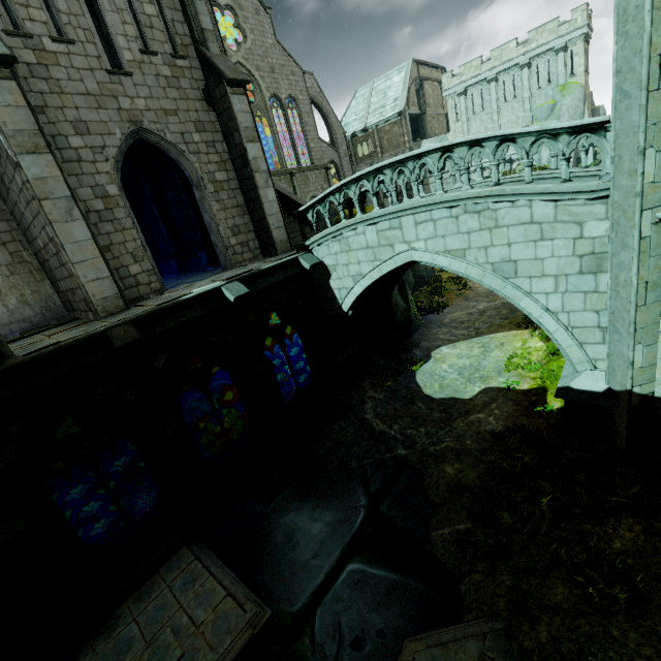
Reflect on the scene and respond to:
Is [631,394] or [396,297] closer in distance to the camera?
[631,394]

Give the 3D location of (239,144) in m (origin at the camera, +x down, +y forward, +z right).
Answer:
(-6.84, 12.12, -3.35)

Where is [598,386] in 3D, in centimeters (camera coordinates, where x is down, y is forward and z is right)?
(130, 763, 619)

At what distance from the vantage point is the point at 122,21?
9969 millimetres

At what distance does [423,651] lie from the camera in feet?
18.7

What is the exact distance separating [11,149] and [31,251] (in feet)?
14.3

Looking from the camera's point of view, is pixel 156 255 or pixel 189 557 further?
pixel 156 255

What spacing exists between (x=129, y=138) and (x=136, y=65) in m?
2.27

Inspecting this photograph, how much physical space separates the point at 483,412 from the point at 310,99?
126ft

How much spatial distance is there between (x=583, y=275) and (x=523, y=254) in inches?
50.6

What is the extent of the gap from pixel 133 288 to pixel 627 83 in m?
12.5

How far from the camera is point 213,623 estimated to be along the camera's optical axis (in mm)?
7039

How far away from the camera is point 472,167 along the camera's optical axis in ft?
135

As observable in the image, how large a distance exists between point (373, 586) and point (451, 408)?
6.21m

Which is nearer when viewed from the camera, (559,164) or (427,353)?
(427,353)

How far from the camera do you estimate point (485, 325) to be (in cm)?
1595

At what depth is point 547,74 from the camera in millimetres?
33906

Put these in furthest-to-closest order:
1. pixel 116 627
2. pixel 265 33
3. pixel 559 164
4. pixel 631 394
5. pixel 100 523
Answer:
pixel 559 164
pixel 265 33
pixel 100 523
pixel 116 627
pixel 631 394

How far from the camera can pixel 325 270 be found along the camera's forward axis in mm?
12164

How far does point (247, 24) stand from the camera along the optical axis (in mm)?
30219

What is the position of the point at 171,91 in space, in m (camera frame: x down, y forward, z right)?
(-8.01, 11.08, -5.31)

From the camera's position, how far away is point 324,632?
660cm

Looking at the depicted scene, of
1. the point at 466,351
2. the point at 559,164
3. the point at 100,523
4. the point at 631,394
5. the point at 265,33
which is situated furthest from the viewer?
the point at 559,164
